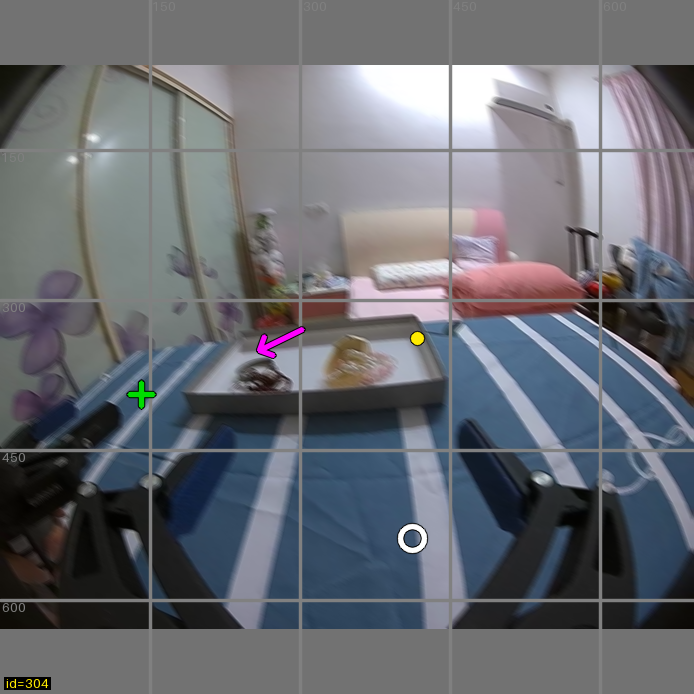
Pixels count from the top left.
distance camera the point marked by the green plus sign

0.379 m.

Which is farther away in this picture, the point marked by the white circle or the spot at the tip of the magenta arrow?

The spot at the tip of the magenta arrow.

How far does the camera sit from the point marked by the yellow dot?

0.420 m.

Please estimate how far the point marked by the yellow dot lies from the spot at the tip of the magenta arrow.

0.281 m.

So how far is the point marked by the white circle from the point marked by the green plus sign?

0.483 m.

